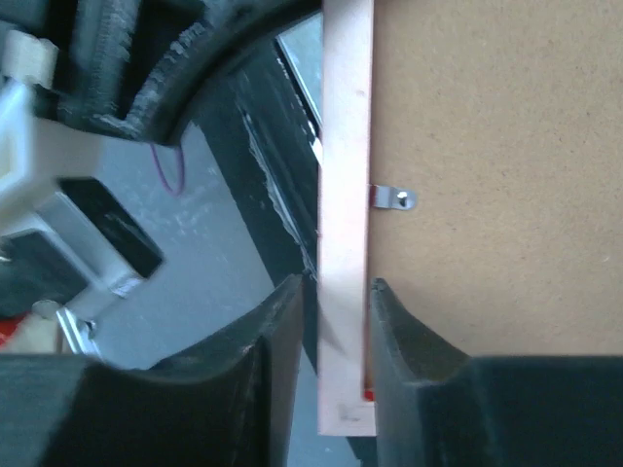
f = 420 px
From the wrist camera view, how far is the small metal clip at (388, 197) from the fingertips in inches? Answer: I estimate 1.5 inches.
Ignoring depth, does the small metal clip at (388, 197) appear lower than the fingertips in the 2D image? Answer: No.
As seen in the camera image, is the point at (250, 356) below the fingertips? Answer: Yes.
